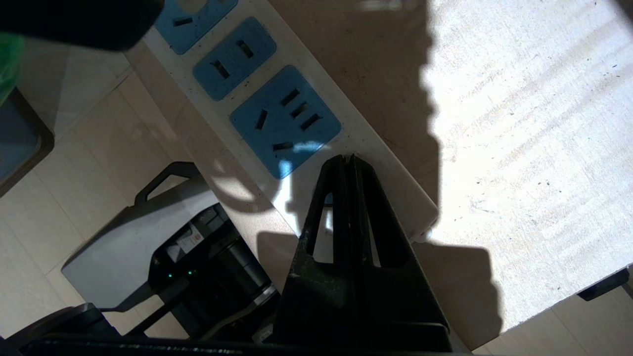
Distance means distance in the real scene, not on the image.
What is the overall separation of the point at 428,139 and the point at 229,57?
0.320 ft

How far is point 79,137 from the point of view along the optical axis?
103.2 centimetres

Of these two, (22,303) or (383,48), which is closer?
(383,48)

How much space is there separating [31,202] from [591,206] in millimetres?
1458

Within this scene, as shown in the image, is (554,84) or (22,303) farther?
(22,303)

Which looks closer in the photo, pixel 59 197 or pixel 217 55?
pixel 217 55

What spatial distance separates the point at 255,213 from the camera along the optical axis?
0.160 m

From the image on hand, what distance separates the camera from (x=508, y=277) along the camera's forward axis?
0.446 ft

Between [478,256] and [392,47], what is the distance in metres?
0.098

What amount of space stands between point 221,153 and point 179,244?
596mm

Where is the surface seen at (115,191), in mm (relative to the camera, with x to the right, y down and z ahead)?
(-645, 43, 1023)

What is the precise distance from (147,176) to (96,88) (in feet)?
1.068

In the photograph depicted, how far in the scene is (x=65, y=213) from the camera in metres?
1.070

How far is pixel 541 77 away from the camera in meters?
0.129

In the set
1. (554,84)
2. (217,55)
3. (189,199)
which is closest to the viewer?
(554,84)

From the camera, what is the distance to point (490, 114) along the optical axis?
5.23 inches

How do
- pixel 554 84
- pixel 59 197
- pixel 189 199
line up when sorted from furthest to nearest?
pixel 59 197 > pixel 189 199 > pixel 554 84

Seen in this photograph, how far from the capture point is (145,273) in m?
0.675

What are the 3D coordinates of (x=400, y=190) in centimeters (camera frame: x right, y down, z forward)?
(3.6, 0.5, 13.7)

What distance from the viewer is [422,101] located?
137mm

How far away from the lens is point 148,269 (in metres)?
0.673

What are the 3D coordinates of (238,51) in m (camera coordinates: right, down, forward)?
(-0.036, -0.058, 0.147)
